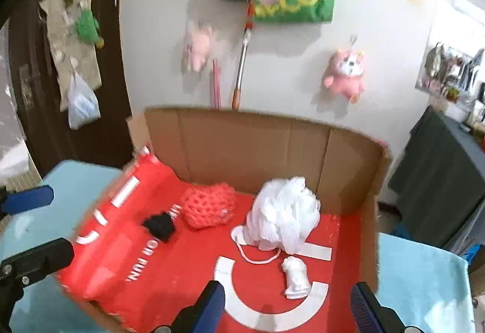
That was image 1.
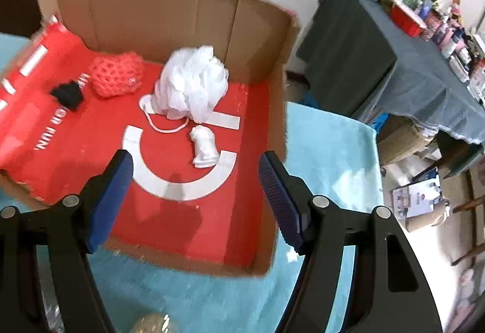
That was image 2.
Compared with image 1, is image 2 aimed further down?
yes
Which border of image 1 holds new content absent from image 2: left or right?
left
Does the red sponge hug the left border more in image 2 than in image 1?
yes
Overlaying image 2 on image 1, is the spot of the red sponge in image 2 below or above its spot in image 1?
above
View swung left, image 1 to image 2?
no
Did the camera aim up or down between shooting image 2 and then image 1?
up
